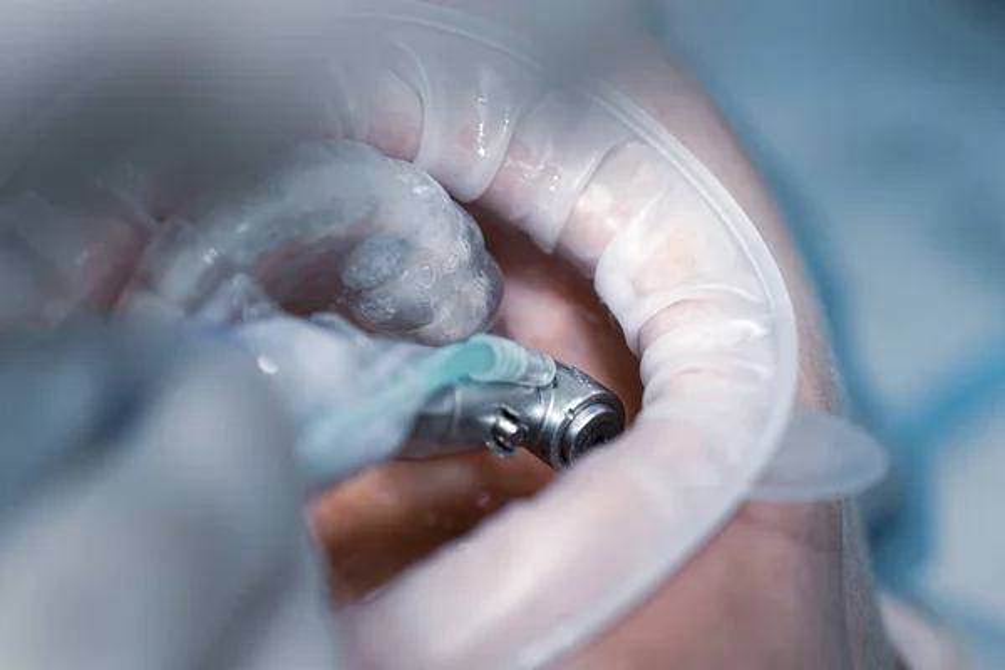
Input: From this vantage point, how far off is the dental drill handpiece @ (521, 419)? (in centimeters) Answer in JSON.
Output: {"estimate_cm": 22.9}
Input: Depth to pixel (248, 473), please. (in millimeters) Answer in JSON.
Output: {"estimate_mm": 178}
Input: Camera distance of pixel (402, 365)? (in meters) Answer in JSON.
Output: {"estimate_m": 0.216}
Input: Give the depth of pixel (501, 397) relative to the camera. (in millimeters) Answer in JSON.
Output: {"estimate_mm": 226}
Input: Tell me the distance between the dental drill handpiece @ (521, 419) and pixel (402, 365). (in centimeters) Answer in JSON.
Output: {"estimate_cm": 2.1}
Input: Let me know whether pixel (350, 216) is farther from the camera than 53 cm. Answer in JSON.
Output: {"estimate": false}
